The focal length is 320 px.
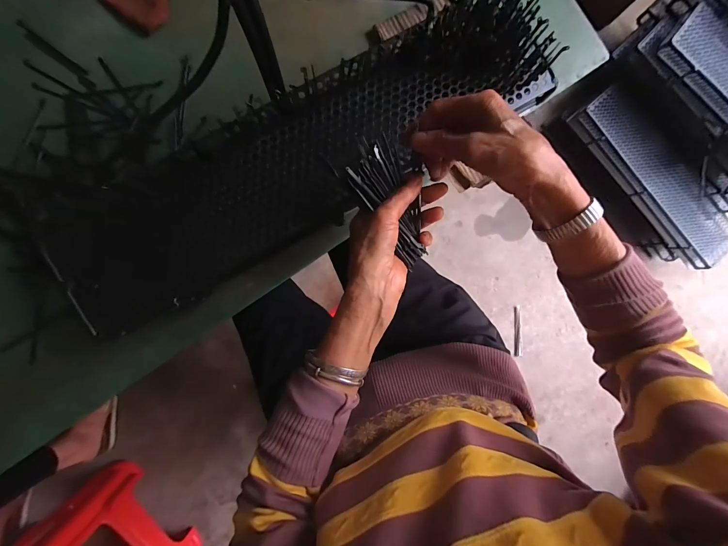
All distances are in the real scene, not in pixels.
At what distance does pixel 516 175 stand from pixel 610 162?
0.949 meters

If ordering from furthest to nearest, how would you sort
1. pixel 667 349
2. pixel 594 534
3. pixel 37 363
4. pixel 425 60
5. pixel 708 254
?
pixel 708 254 > pixel 37 363 > pixel 425 60 > pixel 667 349 > pixel 594 534

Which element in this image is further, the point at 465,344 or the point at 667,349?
the point at 465,344

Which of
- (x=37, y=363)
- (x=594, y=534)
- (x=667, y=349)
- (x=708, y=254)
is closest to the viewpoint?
(x=594, y=534)

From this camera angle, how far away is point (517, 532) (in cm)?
18.9

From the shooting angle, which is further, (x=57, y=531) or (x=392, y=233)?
(x=57, y=531)

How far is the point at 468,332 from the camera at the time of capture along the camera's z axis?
474 mm

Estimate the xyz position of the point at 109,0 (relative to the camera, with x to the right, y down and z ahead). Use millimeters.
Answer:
(-319, -341, 403)

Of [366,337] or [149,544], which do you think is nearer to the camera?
[366,337]

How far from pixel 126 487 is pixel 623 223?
1729mm

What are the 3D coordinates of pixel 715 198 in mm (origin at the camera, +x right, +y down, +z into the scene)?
(1061, -226, 971)

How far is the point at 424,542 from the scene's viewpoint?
20.6cm

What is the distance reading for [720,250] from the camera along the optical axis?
98.3 centimetres

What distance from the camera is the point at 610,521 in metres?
0.201

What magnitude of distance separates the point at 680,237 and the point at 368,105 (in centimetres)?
113.5

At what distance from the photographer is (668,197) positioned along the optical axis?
38.50 inches

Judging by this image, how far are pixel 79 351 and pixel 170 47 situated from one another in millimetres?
427

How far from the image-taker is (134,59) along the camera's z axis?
420 mm

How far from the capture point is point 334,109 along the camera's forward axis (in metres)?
0.366

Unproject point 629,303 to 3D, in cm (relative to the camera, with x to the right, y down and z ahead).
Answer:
(24.9, 2.9, 30.1)

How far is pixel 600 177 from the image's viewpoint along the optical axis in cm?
104.0

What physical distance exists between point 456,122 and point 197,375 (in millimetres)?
996

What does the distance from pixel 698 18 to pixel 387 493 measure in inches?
47.72
